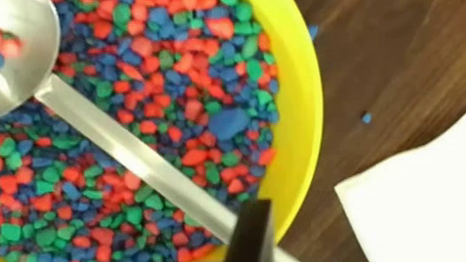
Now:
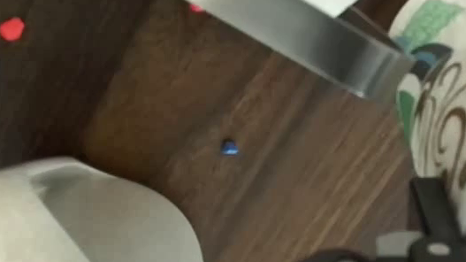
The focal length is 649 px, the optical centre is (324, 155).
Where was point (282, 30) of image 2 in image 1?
out of view
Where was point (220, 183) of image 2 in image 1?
out of view
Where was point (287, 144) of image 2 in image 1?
out of view
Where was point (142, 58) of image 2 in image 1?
out of view
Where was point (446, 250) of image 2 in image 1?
on the gripper
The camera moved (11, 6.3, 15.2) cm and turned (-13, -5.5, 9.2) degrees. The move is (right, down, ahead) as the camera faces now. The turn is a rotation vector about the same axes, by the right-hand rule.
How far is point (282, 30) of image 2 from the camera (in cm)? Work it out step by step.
Match in image 1: out of view, so can't triangulate
Depth by eye ~ 14.3 cm
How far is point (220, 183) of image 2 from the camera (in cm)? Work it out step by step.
Match in image 1: out of view, so can't triangulate
Depth by eye ~ 26.2 cm
